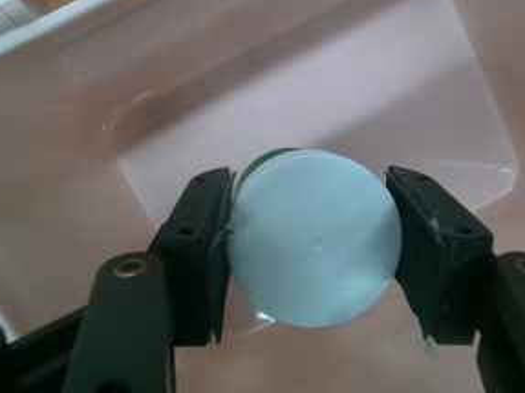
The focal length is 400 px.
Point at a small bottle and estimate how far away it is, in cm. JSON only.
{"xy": [313, 236], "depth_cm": 9.0}
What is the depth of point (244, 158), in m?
0.218
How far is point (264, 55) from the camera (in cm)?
21.1
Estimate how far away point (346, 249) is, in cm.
9.1
